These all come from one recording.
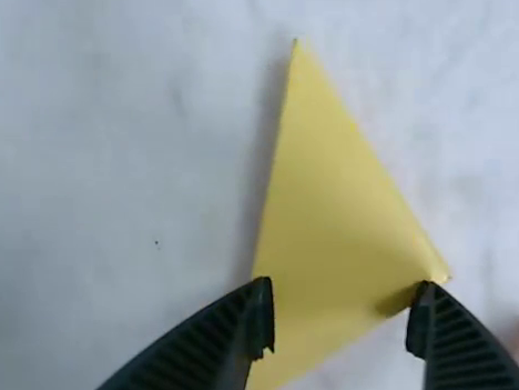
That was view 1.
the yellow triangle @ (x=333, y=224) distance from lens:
128 millimetres
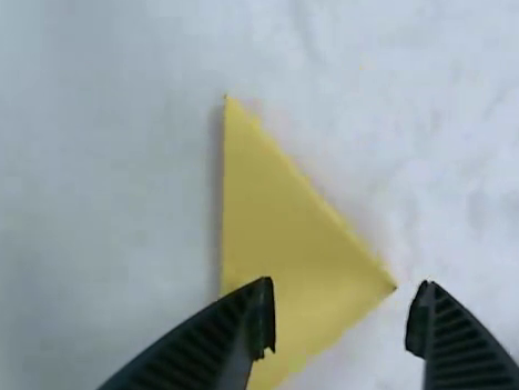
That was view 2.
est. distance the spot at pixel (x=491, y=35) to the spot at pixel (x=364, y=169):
48 millimetres
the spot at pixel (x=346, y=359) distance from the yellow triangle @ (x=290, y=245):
42 millimetres
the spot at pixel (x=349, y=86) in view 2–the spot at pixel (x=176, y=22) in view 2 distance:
56 millimetres
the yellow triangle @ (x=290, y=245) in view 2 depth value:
146 millimetres
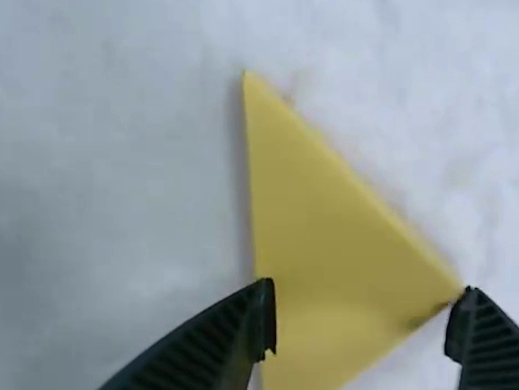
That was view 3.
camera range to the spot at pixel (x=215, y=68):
132 millimetres
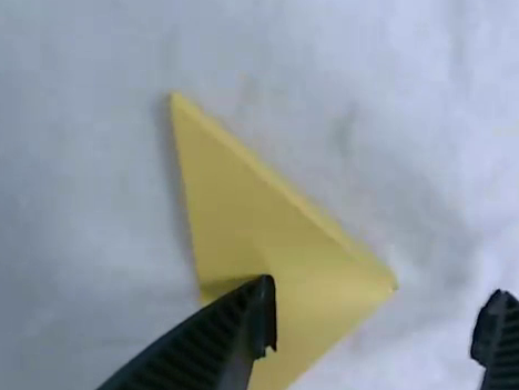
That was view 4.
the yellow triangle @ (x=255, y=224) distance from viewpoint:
128 millimetres
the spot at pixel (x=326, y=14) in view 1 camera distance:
126 millimetres
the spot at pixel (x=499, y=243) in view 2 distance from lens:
139 millimetres
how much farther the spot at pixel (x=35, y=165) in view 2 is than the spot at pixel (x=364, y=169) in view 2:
34 millimetres
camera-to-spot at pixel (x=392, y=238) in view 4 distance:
127 millimetres
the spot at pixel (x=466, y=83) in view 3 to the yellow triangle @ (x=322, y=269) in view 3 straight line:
56 millimetres
